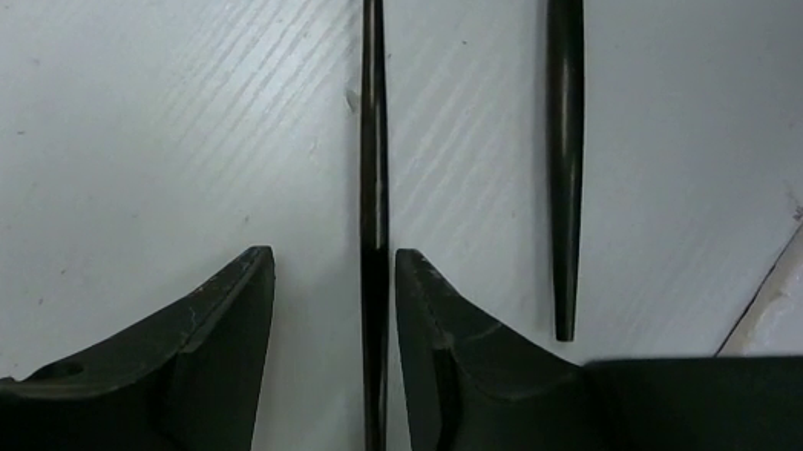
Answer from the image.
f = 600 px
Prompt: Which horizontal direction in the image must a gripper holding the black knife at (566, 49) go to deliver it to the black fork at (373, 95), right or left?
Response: left

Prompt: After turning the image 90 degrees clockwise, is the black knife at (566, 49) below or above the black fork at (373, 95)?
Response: below

